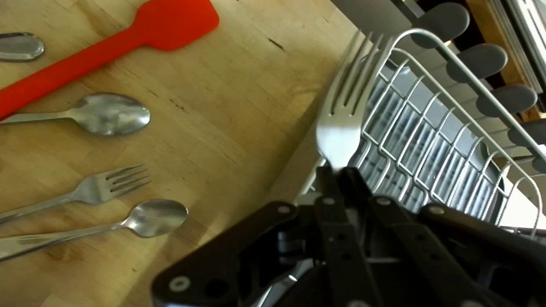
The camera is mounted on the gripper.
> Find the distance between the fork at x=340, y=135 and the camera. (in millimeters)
It's about 166 millimeters away.
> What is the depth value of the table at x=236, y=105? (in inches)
Around 14.2 inches.
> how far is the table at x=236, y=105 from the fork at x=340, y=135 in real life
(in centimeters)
21.4 centimeters
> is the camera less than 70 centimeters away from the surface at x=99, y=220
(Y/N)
Y
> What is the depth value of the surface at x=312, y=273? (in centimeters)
Close to 9.1 centimeters.
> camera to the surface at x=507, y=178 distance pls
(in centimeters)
That's 44.6 centimeters.
